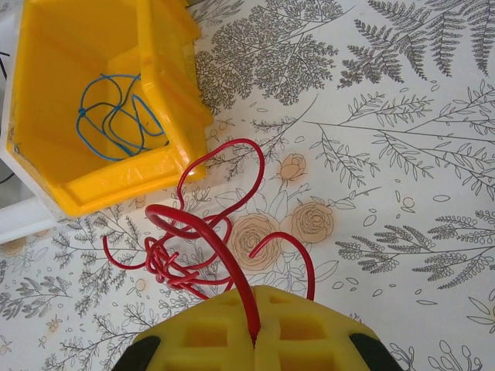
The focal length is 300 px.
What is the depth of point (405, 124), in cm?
18.3
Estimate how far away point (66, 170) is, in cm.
22.6
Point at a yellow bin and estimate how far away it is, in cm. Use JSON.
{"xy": [74, 40], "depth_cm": 26.8}
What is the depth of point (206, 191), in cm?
22.6
